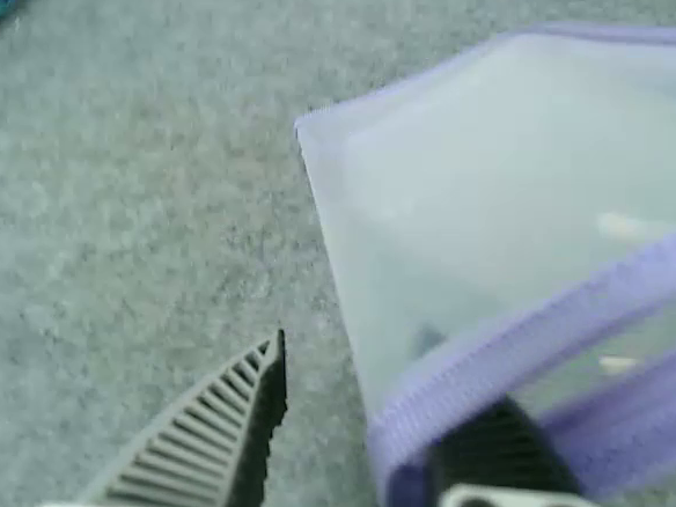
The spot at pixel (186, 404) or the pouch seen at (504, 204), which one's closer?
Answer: the spot at pixel (186, 404)
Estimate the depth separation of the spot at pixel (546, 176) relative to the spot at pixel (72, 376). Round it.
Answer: around 4 cm
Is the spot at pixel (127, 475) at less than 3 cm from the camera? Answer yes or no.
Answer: no
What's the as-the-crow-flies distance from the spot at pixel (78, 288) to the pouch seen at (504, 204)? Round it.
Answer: around 19 cm
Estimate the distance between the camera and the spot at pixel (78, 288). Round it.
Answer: around 23 cm
